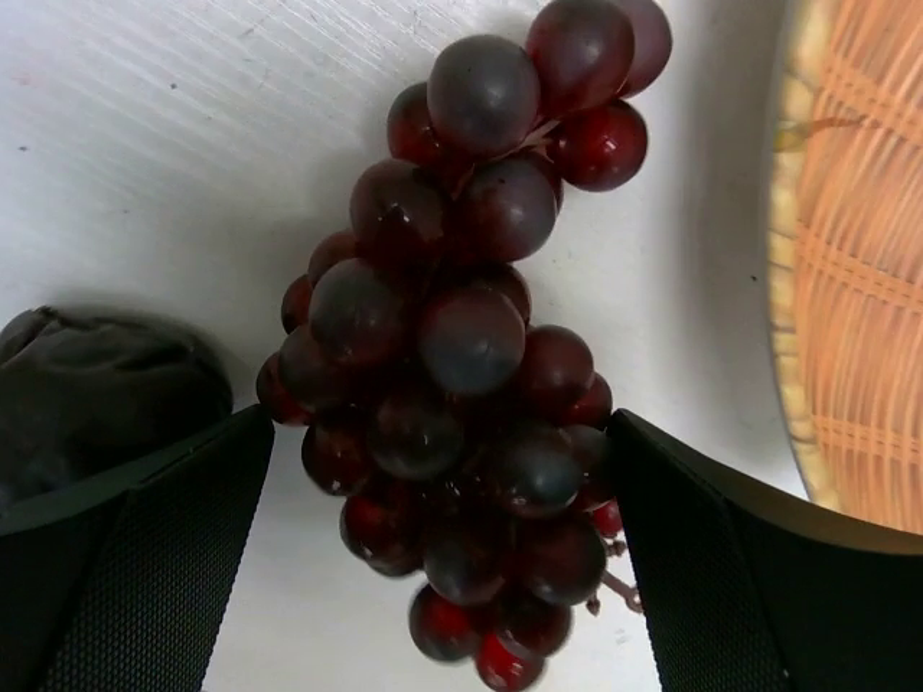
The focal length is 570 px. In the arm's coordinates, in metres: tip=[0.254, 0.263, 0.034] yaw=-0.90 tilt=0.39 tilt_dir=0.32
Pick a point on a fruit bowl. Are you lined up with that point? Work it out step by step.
Fruit bowl: at (847, 157)
Where the gripper would land: (438, 417)
Error right in the image ≈ 0.100 m
Error up in the image ≈ 0.063 m
Image right, in the arm's axes = (cos(yaw), sin(yaw)) = (cos(-0.90), sin(-0.90)) = (0.622, -0.783)
Image up, in the arm's axes = (-sin(yaw), cos(yaw)) = (0.783, 0.622)
Move = error right × image right + error up × image up = 0.100 × (0.622, -0.783) + 0.063 × (0.783, 0.622) = (0.112, -0.039) m
Target = tip + move = (0.254, 0.263) + (0.112, -0.039) = (0.366, 0.224) m
Length of the move = √(0.112² + (-0.039)²) = 0.119 m
Lined up (within 0.02 m)? 0.119 ≥ 0.02, so no
